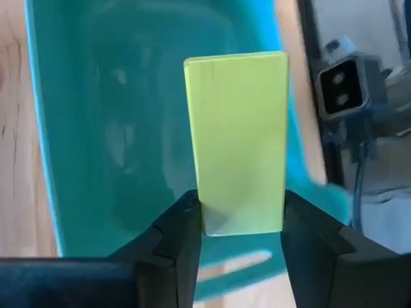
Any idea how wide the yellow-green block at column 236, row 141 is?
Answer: 2.9 centimetres
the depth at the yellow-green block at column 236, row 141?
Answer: 8.7 centimetres
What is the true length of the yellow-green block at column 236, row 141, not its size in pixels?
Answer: 6.1 centimetres
